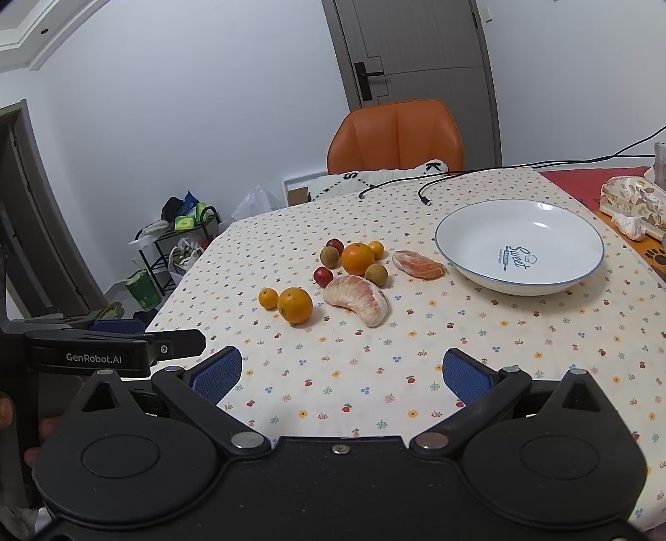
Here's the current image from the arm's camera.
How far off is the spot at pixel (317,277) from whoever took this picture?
~1.3 feet.
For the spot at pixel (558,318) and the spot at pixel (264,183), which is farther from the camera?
The spot at pixel (264,183).
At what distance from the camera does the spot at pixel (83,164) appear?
~6.0 feet.
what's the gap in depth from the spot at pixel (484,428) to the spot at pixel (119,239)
~6.9 feet.
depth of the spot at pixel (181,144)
~5.8 feet.
